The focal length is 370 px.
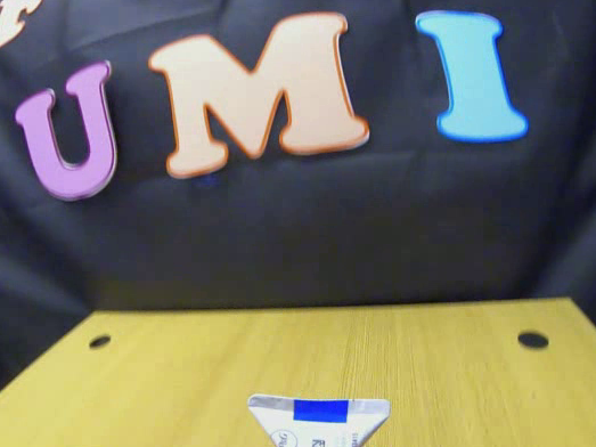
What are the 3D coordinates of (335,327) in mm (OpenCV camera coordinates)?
(68, 213, 631)

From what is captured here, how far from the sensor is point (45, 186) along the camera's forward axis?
0.701 metres

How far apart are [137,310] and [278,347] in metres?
0.392

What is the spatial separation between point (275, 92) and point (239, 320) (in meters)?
0.498

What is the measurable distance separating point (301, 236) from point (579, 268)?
1.998 feet

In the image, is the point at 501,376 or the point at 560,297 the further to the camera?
the point at 560,297

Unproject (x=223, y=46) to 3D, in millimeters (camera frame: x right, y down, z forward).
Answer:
(-139, -384, 601)

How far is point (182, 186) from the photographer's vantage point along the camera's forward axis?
67.9 cm

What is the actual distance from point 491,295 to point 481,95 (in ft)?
1.484

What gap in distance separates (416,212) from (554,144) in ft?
1.075

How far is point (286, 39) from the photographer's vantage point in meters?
0.590

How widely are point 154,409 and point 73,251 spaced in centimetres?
50.1

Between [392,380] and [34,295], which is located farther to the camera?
[34,295]

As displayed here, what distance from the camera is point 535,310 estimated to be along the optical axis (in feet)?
1.932

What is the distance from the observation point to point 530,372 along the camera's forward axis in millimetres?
418

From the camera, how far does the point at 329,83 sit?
604mm

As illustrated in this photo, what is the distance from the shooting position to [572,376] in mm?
383

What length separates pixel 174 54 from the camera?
60.8cm

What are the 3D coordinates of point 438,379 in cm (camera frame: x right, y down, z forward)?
(20.2, 24.5, 44.7)

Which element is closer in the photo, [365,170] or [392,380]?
[392,380]

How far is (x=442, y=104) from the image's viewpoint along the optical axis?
58.5 centimetres
